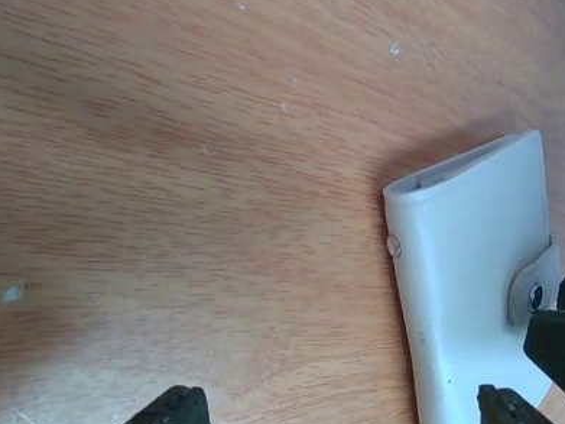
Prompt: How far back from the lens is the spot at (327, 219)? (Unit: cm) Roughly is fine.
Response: approx. 15 cm

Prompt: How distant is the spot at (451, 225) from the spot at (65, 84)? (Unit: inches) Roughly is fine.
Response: approx. 4 in

